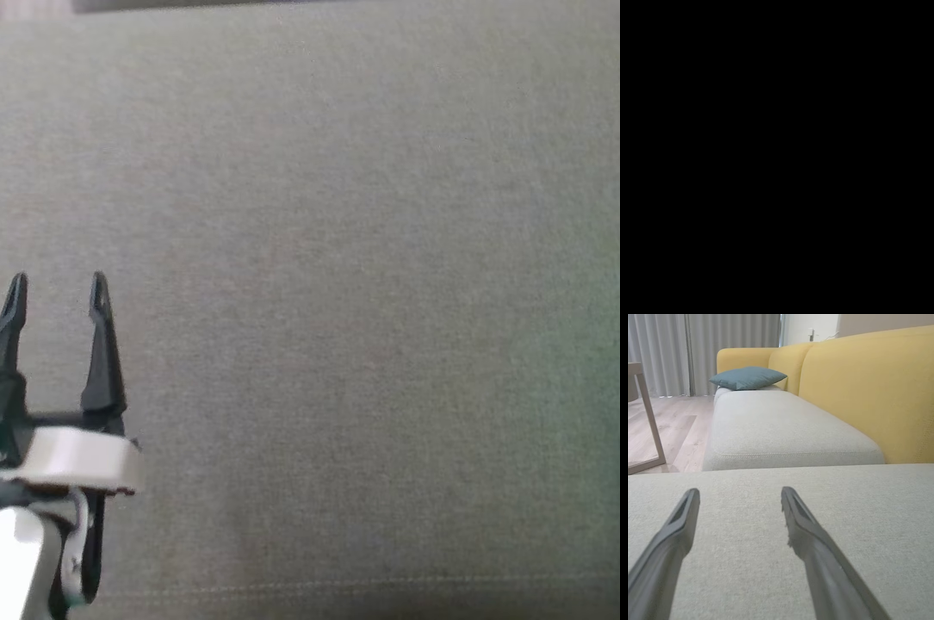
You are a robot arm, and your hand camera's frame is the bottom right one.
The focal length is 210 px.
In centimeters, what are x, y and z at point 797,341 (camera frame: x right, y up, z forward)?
(18.7, 146.4, 254.7)

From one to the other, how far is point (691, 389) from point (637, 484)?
3475 mm

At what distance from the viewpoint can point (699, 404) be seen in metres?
2.822

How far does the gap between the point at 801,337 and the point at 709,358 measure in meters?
1.585

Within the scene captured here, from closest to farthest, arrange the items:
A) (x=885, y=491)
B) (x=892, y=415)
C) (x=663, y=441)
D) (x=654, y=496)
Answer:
(x=654, y=496), (x=885, y=491), (x=892, y=415), (x=663, y=441)

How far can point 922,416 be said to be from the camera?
2.109ft

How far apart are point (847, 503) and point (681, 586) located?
254 millimetres

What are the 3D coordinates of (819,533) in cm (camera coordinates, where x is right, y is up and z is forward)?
(1.4, -2.4, 7.9)

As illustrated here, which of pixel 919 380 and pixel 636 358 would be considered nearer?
pixel 919 380

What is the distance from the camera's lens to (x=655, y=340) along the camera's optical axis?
289.4 centimetres

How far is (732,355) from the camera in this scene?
2536 millimetres

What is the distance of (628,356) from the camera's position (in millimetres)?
2870

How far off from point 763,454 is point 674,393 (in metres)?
3.412

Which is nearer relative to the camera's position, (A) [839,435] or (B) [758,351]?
(A) [839,435]

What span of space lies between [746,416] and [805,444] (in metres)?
0.305

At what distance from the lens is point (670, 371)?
3.121 metres

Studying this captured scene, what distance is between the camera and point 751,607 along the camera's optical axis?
183mm

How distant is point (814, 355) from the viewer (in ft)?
4.399

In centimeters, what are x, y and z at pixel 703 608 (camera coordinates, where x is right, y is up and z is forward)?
(-7.0, -13.1, 17.5)

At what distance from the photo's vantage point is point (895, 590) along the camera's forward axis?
0.712ft

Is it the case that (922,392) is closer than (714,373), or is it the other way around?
(922,392)

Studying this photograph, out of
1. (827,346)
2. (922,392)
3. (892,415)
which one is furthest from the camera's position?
(827,346)

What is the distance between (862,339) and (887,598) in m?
1.027
